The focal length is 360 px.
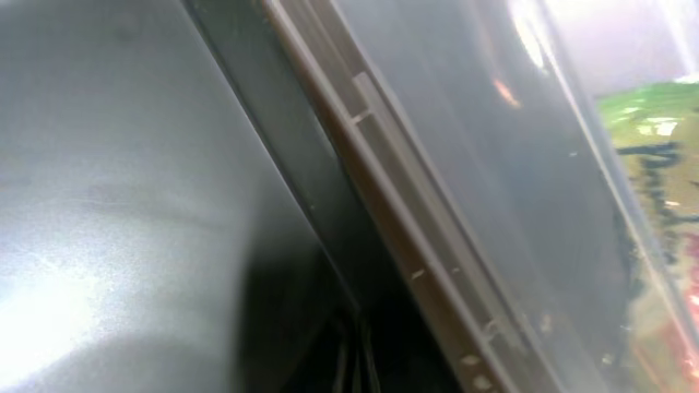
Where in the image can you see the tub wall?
(470, 164)

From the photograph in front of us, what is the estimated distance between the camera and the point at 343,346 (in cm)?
7.1

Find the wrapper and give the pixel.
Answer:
[655, 142]

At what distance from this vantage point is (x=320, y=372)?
0.062m
